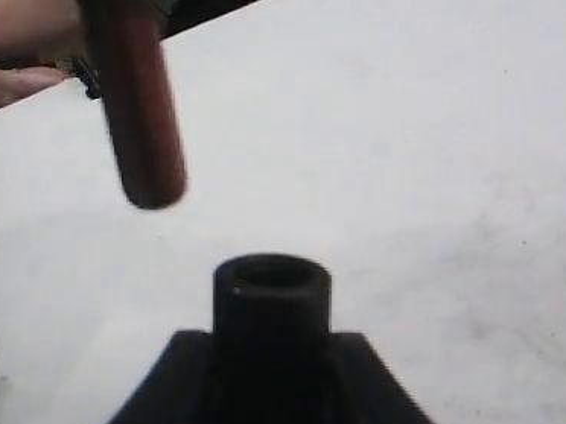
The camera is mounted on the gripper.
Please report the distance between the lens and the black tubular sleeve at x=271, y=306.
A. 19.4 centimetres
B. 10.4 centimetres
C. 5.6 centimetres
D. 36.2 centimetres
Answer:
B
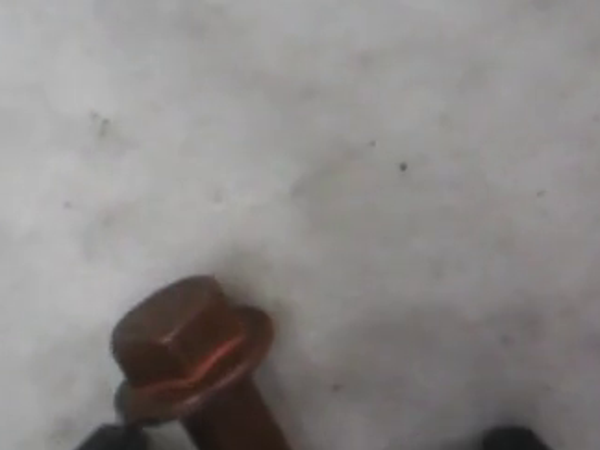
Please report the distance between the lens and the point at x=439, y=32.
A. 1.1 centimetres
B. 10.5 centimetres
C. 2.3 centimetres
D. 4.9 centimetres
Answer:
B
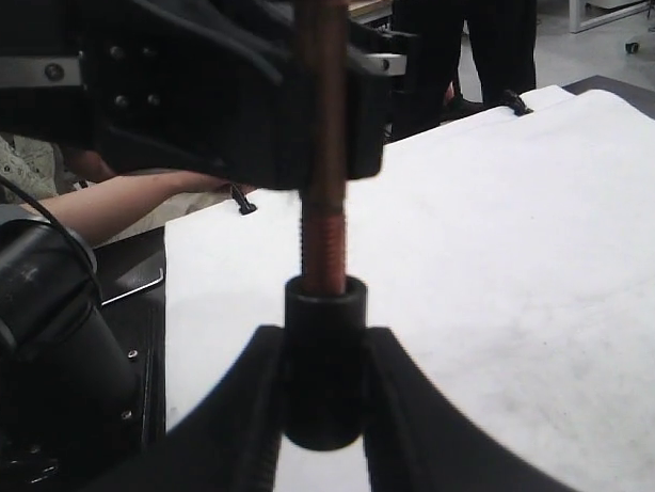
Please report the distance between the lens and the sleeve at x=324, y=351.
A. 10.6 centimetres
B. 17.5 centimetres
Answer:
A
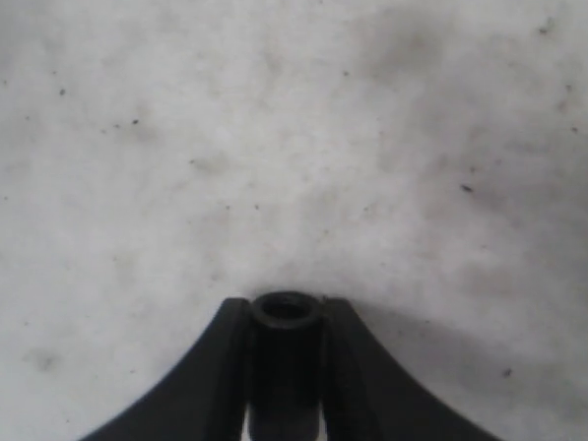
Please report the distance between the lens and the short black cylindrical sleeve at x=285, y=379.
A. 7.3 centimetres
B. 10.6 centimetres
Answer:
B
